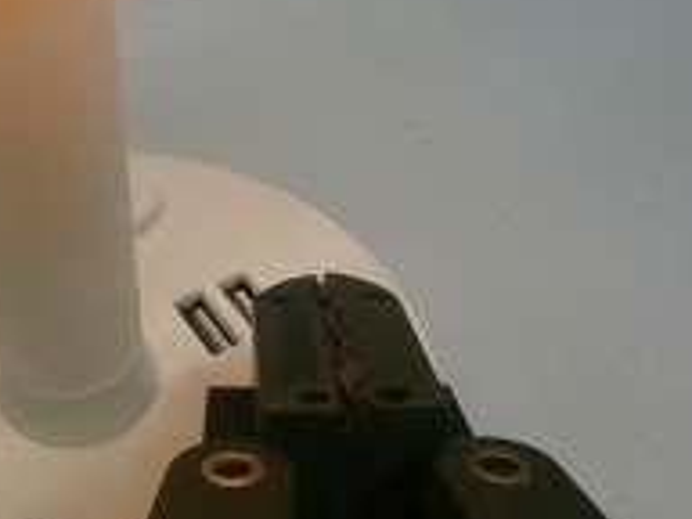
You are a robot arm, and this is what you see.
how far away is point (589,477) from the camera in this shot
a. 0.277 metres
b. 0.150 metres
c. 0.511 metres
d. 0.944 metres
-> b
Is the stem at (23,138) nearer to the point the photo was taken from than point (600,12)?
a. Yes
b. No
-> a
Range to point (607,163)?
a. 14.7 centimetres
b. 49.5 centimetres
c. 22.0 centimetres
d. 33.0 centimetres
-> c
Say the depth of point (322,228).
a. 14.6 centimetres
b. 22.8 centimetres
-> a
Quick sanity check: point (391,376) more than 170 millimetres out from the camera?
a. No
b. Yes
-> a
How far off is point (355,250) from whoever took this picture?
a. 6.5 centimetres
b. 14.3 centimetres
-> b
